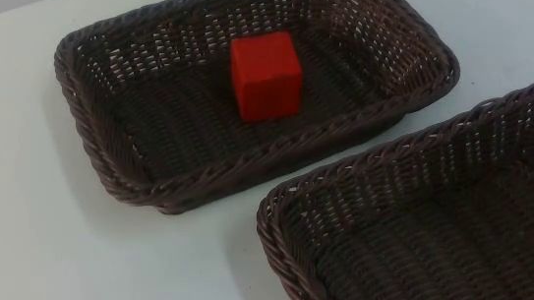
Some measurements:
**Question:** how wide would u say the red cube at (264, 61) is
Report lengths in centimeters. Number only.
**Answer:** 5.6

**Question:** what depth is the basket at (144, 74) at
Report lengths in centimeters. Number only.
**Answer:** 54.3

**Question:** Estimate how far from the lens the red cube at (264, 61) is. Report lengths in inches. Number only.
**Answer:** 19.0

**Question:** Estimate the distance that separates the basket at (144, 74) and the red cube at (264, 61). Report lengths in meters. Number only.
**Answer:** 0.121

